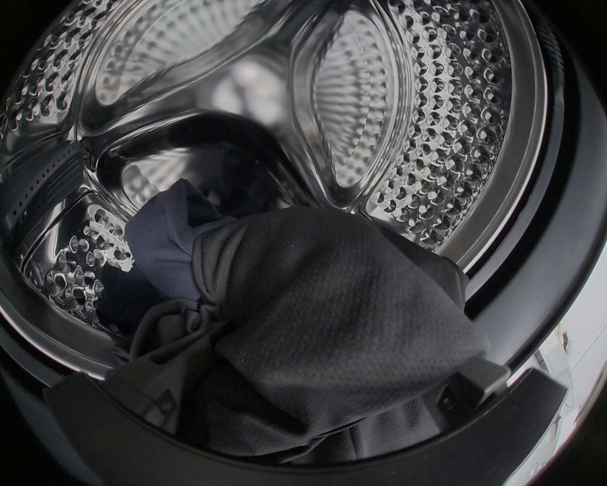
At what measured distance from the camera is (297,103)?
0.152 meters

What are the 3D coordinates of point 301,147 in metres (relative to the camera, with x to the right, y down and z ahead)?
(-0.002, -0.122, 0.193)

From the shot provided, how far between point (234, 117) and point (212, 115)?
0.079ft

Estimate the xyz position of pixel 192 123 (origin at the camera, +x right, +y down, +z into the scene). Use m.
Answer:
(-0.122, -0.131, 0.134)

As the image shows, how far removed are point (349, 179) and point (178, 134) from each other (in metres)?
0.269

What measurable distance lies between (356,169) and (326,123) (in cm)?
10.8

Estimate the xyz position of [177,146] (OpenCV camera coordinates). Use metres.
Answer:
(-0.153, -0.118, 0.152)

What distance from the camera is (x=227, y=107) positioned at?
0.434ft

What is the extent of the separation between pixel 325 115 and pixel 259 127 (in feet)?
0.281

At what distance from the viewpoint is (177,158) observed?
162 millimetres

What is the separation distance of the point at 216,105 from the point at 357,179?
9.70 inches

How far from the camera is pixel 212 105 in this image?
126 mm

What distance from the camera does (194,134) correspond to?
0.146 meters

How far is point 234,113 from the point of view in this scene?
0.457 ft

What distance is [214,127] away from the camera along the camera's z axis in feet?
0.479

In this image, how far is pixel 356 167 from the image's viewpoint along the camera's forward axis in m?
0.265

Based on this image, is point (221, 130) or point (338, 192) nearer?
point (221, 130)

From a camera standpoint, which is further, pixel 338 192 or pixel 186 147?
pixel 338 192

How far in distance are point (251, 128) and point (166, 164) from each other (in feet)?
0.398

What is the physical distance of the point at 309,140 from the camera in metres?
0.190
